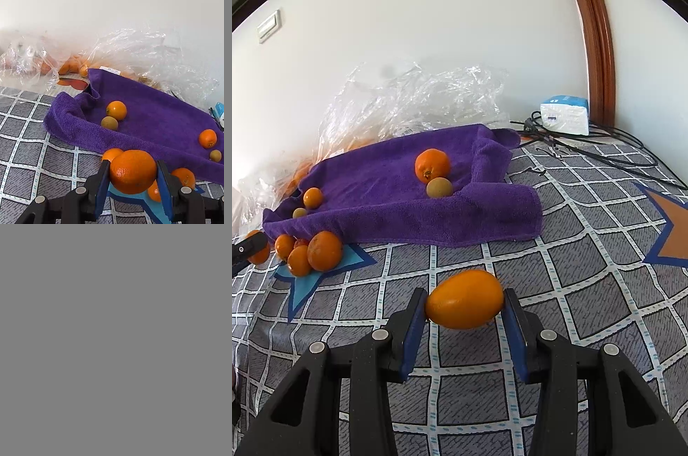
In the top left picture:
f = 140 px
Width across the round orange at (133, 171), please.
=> I'd estimate 3.7 cm.
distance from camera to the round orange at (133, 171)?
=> 9.9 cm.
